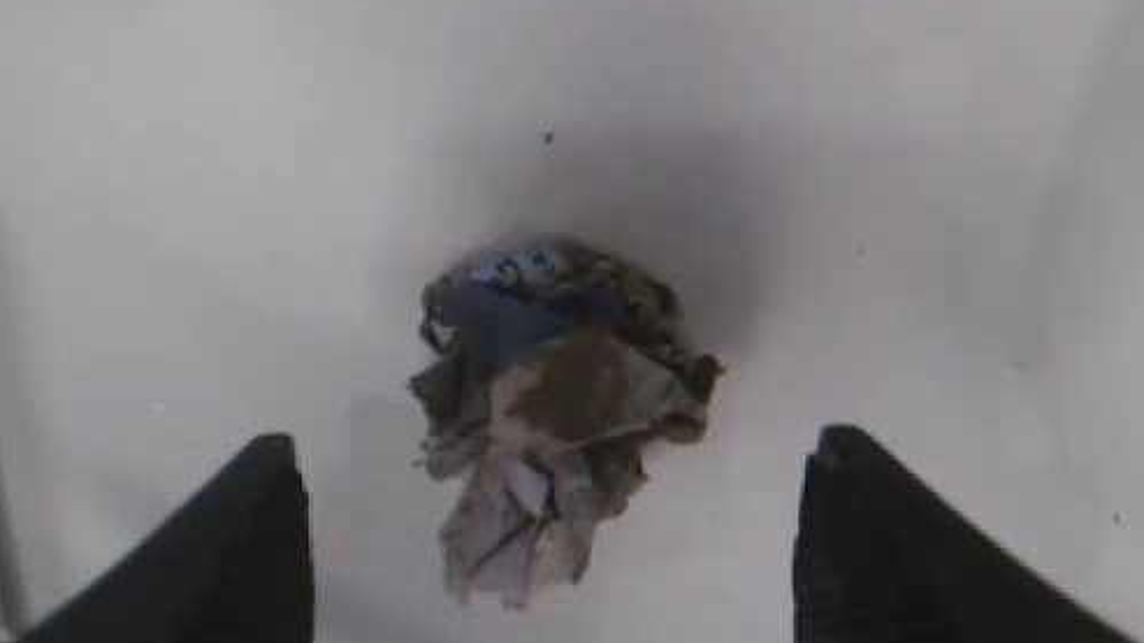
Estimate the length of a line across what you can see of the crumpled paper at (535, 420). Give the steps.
Physical size ≈ 3.5 cm
Edges: (426, 436), (711, 395)
Apparent size = √((711 − 426)² + (436 − 395)²) = 288 px
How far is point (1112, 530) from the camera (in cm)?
15.2
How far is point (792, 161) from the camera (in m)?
0.140
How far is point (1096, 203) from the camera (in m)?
0.142
